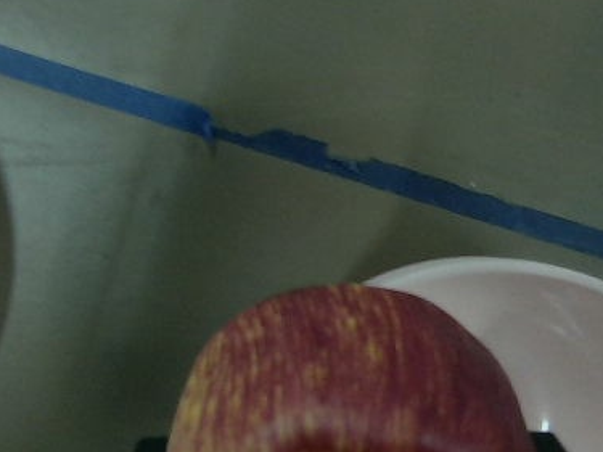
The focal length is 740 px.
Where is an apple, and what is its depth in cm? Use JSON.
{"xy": [352, 447], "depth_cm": 11.3}
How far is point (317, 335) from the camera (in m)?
0.130
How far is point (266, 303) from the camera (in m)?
0.147
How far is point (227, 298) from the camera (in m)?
0.276
